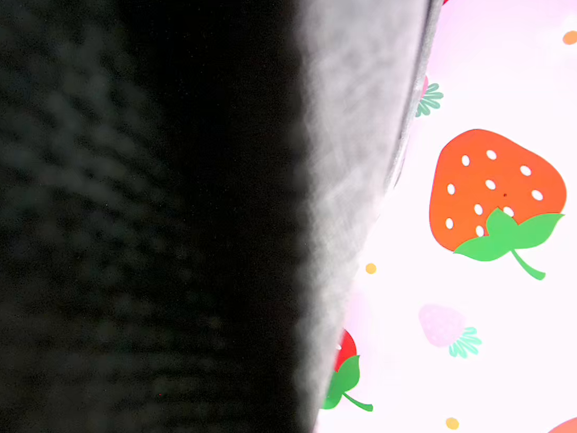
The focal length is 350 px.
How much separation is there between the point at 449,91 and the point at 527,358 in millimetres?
391

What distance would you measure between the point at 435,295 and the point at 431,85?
318 mm

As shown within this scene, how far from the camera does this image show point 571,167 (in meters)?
0.572

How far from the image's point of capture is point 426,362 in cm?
60.5

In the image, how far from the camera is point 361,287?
0.645 meters

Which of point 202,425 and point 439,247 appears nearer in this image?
point 202,425

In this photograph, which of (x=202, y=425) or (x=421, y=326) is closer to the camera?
(x=202, y=425)

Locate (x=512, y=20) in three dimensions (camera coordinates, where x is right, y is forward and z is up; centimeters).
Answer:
(31.9, 61.0, 26.8)

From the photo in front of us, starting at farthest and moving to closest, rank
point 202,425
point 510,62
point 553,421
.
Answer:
1. point 510,62
2. point 553,421
3. point 202,425

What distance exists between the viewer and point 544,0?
0.601 metres

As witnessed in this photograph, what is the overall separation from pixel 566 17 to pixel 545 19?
2.2 cm

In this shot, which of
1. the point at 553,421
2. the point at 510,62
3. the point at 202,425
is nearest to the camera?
the point at 202,425

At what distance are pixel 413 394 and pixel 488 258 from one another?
0.765ft

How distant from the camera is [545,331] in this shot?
564mm

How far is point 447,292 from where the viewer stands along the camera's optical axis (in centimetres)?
60.5

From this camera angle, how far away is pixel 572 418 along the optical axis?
1.791 ft

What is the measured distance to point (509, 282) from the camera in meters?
0.582

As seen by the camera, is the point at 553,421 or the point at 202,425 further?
the point at 553,421

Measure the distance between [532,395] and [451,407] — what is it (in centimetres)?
10.5

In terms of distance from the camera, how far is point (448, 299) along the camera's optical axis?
60.3 centimetres

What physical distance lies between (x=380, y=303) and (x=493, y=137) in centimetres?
29.3

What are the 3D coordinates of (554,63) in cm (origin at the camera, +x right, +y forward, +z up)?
(36.3, 59.0, 19.8)

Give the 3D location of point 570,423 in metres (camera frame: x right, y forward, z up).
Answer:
(0.377, 0.546, -0.267)
